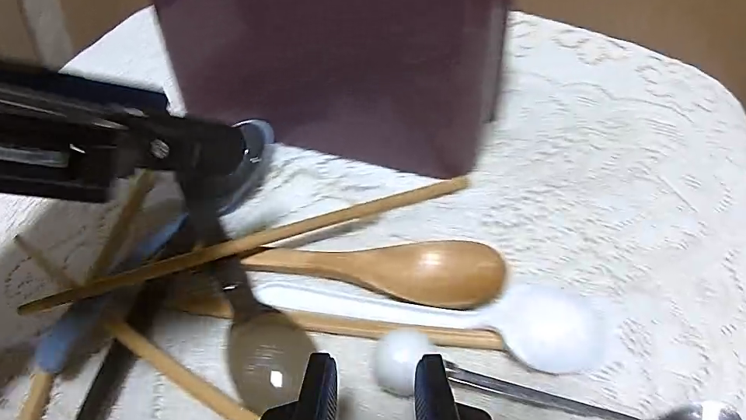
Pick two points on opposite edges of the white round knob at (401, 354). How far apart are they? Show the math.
Actual size ~ 2.2 cm
Opposite edges: (383, 389), (415, 330)
Size in pixels = sqrt((415 - 383)**2 + (389 - 330)**2) = 67 px
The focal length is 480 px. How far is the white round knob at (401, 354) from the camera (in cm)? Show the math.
Distance = focal length * actual size / size in pixels = 480 * 2.2 / 67 = 15.8 cm
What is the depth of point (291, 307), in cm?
18.0
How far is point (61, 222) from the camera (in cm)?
22.5
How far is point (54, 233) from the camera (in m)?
0.220
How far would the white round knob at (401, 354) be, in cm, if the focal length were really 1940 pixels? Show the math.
Distance = focal length * actual size / size in pixels = 1940 * 2.2 / 67 = 63.7 cm
